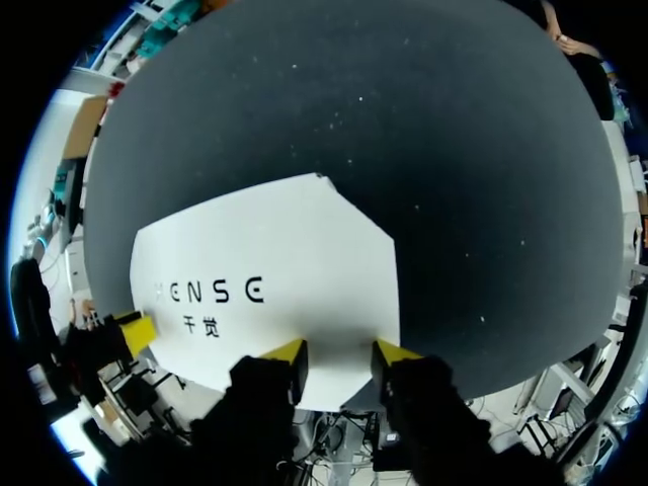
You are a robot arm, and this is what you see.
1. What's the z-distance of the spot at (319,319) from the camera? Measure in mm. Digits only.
113
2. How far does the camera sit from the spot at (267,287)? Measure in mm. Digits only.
115
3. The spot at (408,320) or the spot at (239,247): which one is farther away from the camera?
spot at (408,320)
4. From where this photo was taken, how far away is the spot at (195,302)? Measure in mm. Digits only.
127
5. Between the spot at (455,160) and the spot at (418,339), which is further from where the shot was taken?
spot at (418,339)
